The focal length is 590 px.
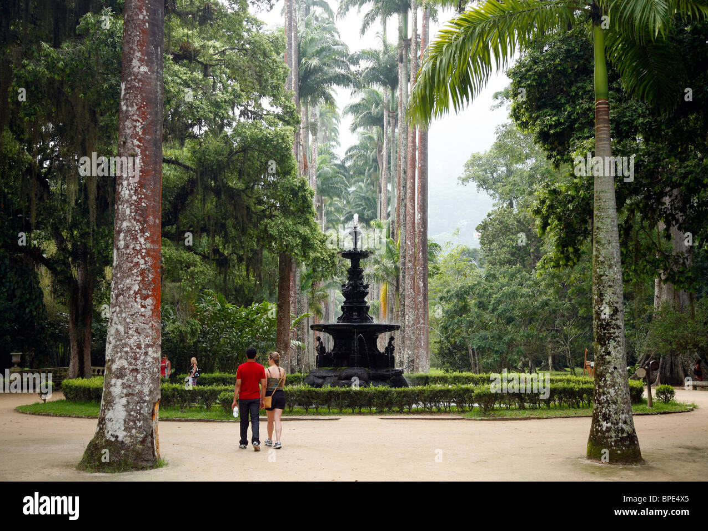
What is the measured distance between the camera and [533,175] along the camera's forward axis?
35964 mm

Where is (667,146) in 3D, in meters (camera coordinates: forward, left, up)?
(10.73, -5.71, 2.17)

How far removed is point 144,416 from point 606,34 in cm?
913

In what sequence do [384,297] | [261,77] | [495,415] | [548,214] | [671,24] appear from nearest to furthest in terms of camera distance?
[671,24], [548,214], [495,415], [261,77], [384,297]

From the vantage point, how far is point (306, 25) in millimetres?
45450

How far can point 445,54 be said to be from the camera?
356 inches

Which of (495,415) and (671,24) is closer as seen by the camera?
(671,24)

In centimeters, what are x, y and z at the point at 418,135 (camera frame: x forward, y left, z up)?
(2985, -329, 659)

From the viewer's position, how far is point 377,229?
121ft

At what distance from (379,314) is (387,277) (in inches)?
481

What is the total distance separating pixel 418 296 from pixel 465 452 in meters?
18.8

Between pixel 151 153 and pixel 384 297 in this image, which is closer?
pixel 151 153

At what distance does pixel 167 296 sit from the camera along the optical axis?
21.9 metres

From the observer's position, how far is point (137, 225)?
833cm

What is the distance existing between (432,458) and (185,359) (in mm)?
16850

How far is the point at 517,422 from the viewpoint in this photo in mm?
13464

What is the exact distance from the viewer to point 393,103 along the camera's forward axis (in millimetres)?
43803

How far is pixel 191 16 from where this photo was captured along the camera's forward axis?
17.8m

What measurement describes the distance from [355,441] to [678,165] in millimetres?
7521

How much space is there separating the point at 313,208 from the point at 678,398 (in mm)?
14205

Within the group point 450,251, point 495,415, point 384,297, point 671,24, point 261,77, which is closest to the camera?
point 671,24

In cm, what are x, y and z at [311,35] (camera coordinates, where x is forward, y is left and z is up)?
(3617, 262, 1411)

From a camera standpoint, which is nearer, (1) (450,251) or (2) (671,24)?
(2) (671,24)
